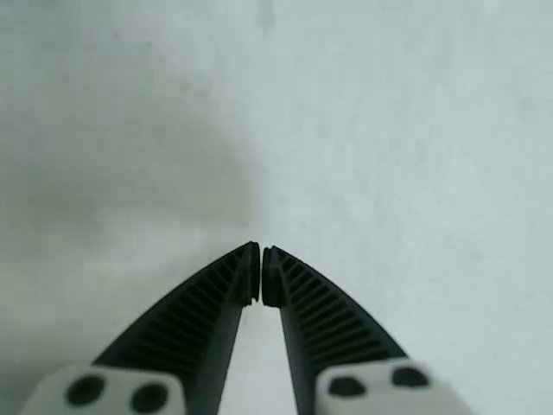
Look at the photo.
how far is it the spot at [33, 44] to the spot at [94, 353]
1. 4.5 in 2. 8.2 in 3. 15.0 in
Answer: 1. 4.5 in
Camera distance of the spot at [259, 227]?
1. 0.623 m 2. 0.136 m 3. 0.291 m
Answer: 2. 0.136 m
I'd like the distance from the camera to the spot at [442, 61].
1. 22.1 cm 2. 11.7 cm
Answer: 2. 11.7 cm
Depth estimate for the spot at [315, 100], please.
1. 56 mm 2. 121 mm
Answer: 2. 121 mm
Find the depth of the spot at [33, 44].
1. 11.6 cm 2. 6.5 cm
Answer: 1. 11.6 cm
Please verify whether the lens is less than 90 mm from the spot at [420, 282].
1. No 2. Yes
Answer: 1. No
